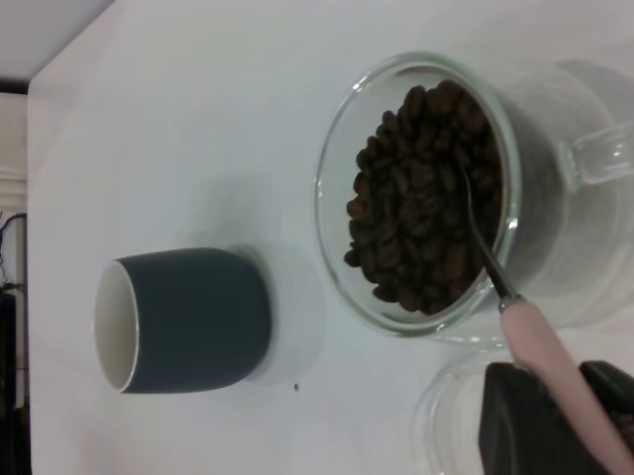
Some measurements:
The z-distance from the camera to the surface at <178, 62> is 49.6 centimetres.
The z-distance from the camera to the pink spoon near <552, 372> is 11.8 centimetres.
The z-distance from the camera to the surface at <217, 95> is 44.4 centimetres.
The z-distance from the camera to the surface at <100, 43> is 64.7 centimetres.
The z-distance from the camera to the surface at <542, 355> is 12.1 centimetres.
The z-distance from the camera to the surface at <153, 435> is 54.4 centimetres.
